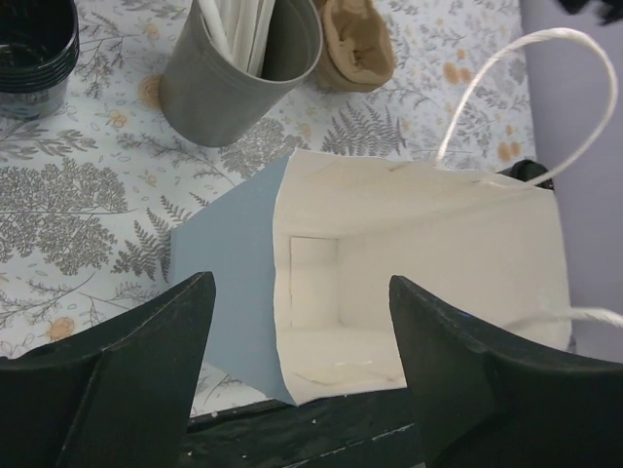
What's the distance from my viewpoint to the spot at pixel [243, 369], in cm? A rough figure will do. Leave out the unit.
20

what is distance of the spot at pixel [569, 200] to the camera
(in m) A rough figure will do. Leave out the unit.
0.75

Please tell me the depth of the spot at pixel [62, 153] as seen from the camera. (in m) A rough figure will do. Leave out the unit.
0.35

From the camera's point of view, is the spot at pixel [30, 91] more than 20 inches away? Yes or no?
no

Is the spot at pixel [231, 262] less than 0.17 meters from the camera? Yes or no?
no

